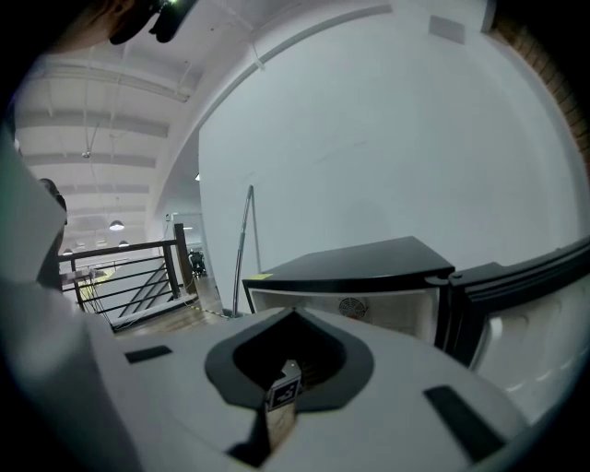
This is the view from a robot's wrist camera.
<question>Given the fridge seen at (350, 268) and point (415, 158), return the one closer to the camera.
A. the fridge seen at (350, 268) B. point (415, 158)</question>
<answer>A.</answer>
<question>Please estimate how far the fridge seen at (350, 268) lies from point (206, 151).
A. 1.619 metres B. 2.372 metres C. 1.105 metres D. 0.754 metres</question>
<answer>A.</answer>
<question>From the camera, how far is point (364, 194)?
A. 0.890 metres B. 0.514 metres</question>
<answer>B.</answer>
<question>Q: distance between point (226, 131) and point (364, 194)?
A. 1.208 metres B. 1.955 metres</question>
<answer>A.</answer>
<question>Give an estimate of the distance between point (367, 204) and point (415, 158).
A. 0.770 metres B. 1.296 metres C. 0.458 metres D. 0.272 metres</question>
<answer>D.</answer>
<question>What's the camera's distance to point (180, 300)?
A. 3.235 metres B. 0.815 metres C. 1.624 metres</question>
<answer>C.</answer>
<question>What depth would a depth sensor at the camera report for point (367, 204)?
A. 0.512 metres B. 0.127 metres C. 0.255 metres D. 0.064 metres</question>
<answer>A.</answer>
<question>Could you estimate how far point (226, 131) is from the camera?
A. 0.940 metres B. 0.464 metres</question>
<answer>A.</answer>
